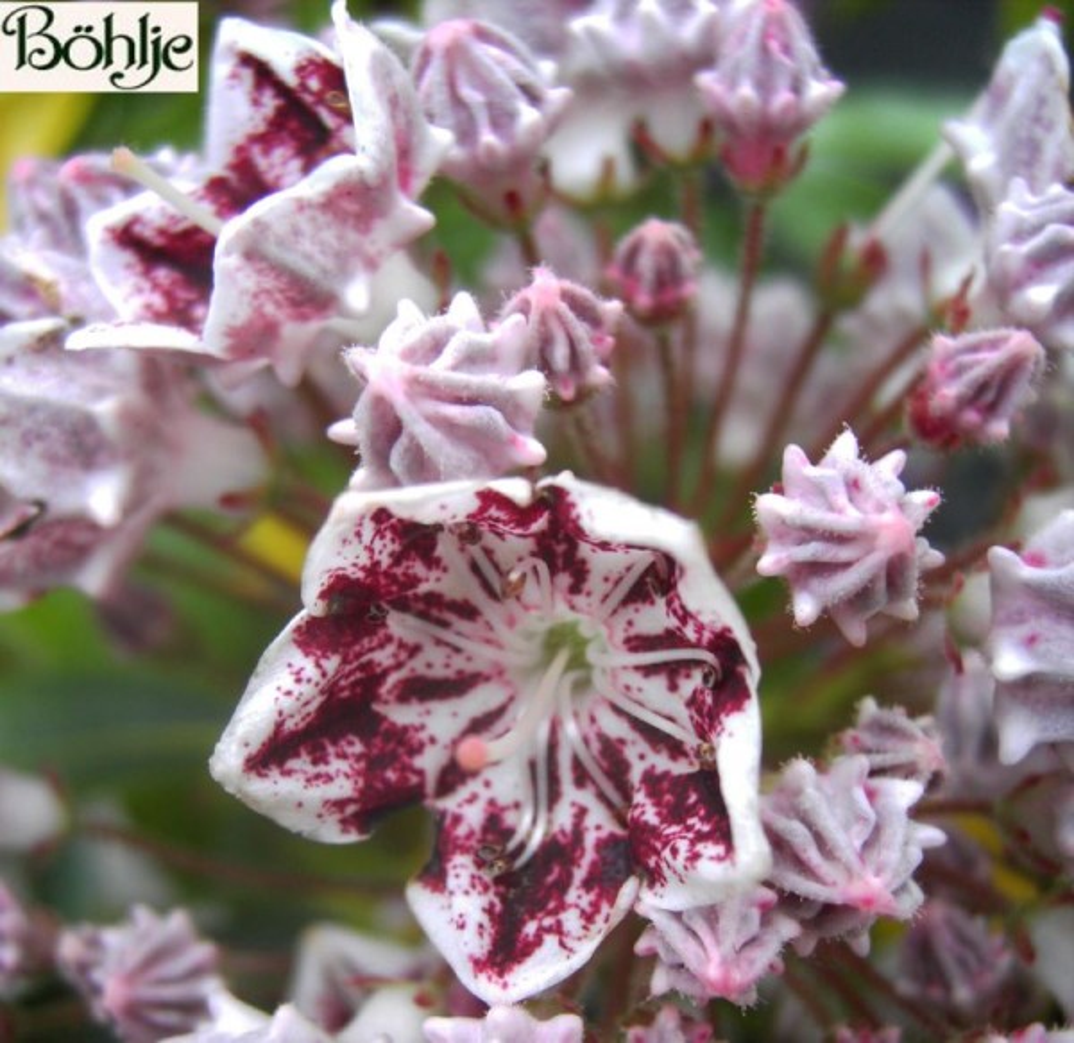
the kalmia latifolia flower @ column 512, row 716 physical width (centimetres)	2
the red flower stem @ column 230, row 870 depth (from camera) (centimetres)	13
